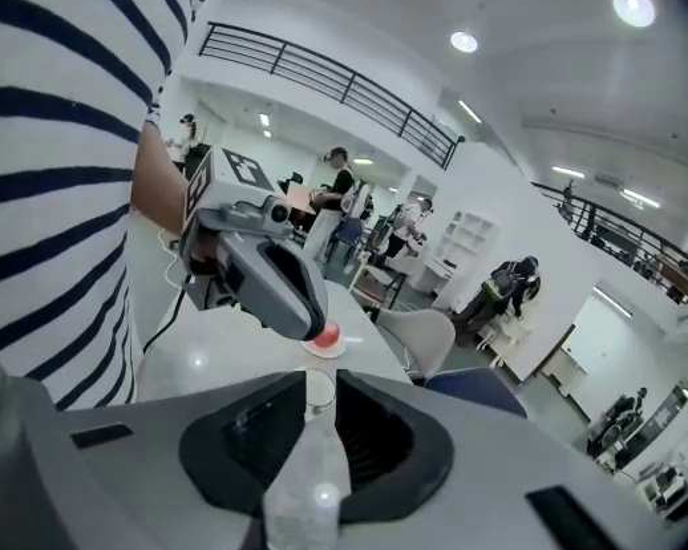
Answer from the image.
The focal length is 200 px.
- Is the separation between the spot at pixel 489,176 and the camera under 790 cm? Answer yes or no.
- Yes
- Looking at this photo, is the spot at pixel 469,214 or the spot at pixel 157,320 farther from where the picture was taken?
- The spot at pixel 469,214
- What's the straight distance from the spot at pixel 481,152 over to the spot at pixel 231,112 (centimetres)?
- 610 cm
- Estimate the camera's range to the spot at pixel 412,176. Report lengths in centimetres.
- 444 cm
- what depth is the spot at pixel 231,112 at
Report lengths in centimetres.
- 381 cm
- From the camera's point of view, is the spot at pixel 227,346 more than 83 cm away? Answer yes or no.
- No
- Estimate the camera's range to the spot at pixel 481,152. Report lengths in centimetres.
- 360 cm
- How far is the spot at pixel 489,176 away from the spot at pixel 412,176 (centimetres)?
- 172 cm
